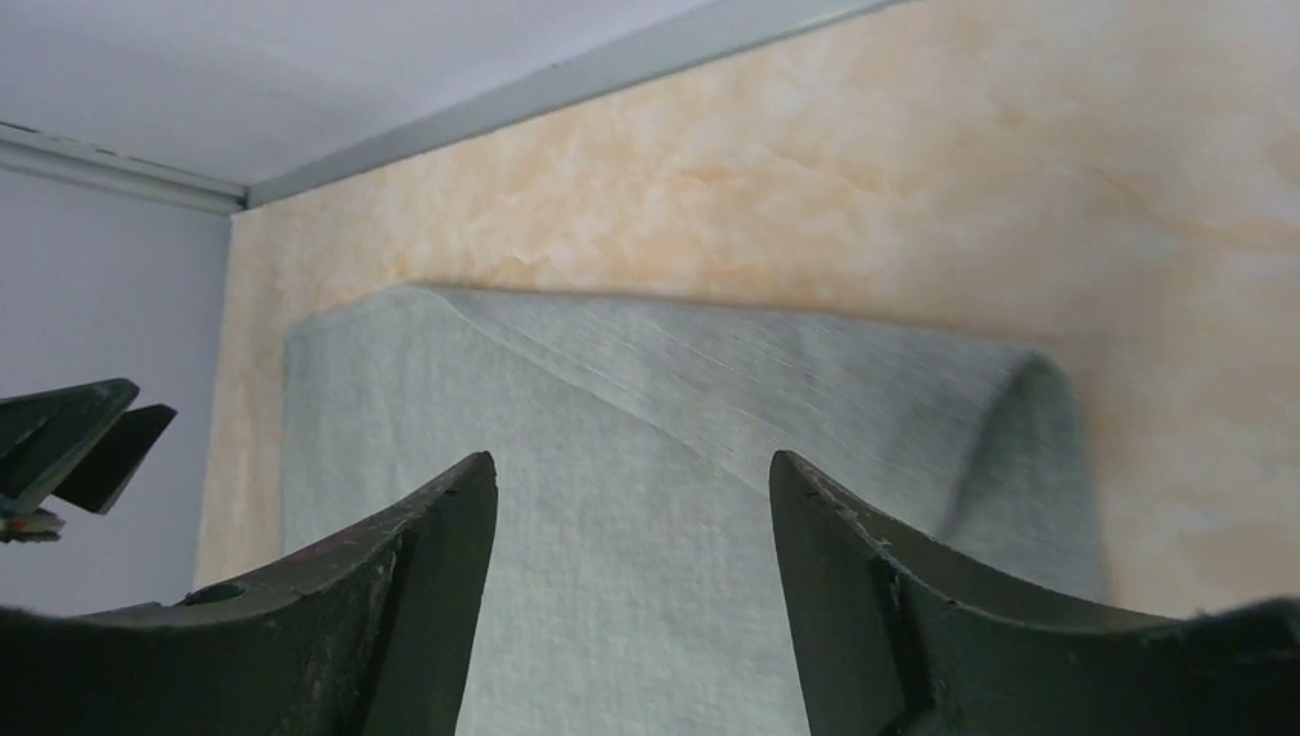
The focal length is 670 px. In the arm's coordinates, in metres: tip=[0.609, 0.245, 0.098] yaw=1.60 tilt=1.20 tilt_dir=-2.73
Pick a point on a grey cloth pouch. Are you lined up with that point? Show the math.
Grey cloth pouch: at (633, 399)
Going straight down, the gripper lands at: (794, 471)
Gap right in the image ~ -0.066 m
Gap up in the image ~ 0.027 m
Image right, in the arm's axes = (cos(yaw), sin(yaw)) = (cos(1.60), sin(1.60)) = (-0.029, 1.000)
Image up, in the arm's axes = (-sin(yaw), cos(yaw)) = (-1.000, -0.029)
Move = gap right * image right + gap up * image up = -0.066 * (-0.029, 1.000) + 0.027 * (-1.000, -0.029) = (-0.025, -0.067) m
New position = tip + move = (0.609, 0.245) + (-0.025, -0.067) = (0.584, 0.178) m
Distance to move = sqrt((-0.025)**2 + (-0.067)**2) = 0.072 m
Lined up (within 0.02 m)? 0.072 >= 0.02, so no
